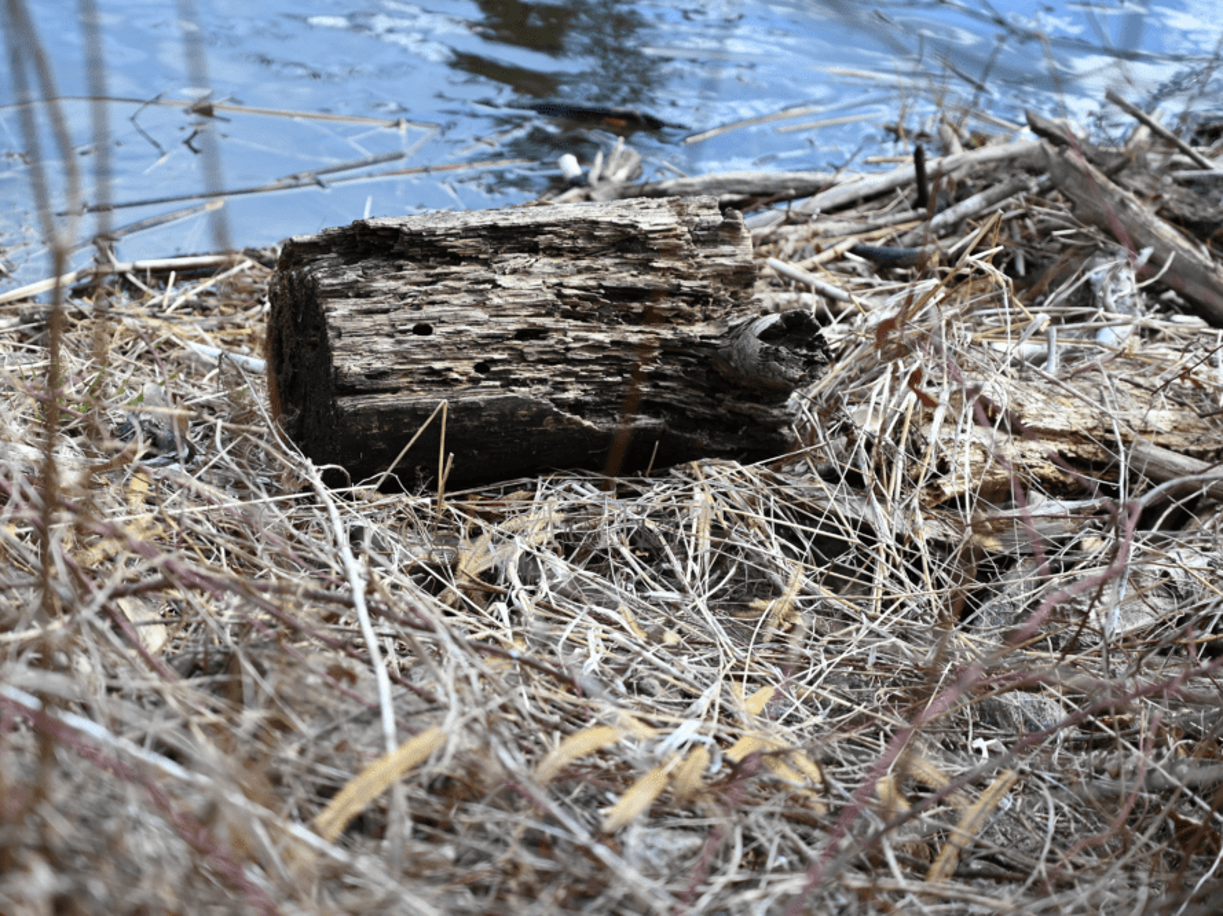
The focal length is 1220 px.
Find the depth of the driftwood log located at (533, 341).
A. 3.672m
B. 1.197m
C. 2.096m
B.
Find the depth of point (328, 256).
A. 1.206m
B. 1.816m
A.
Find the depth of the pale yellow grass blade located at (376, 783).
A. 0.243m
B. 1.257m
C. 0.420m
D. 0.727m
D.
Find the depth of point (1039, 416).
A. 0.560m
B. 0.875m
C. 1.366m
C.
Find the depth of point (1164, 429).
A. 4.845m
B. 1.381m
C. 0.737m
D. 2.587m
B.
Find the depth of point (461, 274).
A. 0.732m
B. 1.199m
B.
